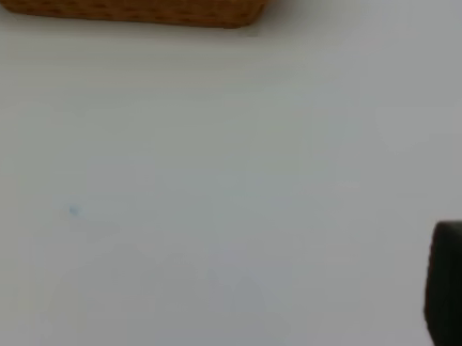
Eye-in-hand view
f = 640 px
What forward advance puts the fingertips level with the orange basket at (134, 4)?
Still 43.7 cm.
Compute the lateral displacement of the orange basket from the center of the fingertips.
Should be 1.9 cm to the left.
